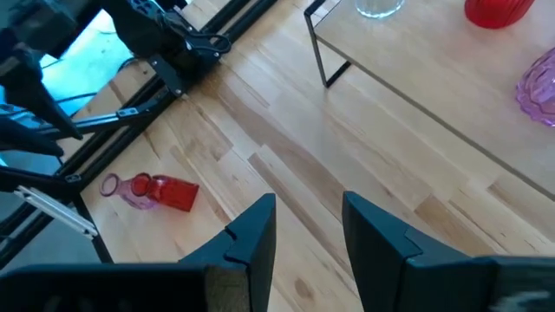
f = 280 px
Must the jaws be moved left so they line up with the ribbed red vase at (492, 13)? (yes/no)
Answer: No
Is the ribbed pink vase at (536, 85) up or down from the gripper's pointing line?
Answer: Up
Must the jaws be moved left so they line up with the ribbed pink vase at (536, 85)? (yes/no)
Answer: No
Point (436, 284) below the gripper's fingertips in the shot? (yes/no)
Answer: Yes
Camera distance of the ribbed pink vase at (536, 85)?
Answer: 24.9 centimeters
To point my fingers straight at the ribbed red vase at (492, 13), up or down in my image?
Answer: Up
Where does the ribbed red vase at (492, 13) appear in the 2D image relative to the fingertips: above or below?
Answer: Above
